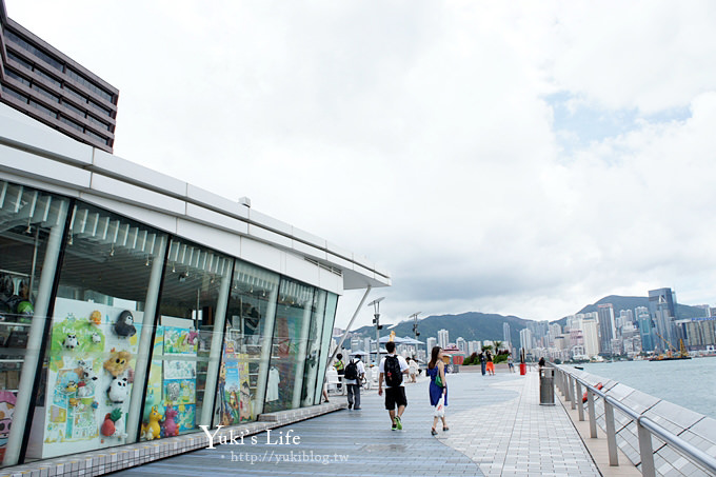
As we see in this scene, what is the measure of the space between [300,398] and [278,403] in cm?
120

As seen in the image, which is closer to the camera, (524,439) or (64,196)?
(64,196)

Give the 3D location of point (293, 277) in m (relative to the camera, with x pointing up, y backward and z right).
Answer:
(-0.91, -11.88, -1.51)

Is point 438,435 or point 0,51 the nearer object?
point 438,435

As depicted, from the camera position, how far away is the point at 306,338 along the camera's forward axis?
12734mm

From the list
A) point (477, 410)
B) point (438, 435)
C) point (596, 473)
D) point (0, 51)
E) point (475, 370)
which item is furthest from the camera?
point (0, 51)

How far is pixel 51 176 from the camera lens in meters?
6.33

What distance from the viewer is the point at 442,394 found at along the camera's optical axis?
9438mm

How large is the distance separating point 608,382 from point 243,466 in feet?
26.9

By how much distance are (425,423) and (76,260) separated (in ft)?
24.2

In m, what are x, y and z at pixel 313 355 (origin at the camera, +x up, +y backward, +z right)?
(-3.01, -13.12, -1.15)

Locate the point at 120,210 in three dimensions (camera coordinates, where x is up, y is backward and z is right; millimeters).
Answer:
(415, -7434, -3463)

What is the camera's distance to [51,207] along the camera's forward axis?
655 cm

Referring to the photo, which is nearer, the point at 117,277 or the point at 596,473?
the point at 596,473

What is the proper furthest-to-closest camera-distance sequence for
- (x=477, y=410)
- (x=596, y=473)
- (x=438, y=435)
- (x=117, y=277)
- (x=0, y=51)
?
(x=0, y=51) > (x=477, y=410) > (x=438, y=435) > (x=117, y=277) > (x=596, y=473)

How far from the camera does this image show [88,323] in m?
7.14

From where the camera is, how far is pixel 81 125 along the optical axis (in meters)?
62.9

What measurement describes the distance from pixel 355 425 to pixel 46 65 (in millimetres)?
62686

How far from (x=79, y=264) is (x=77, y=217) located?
66cm

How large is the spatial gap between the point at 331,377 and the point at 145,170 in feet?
42.3

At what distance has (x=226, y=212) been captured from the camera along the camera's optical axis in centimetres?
951

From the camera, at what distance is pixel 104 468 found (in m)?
6.60

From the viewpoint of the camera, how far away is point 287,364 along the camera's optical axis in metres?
11.9
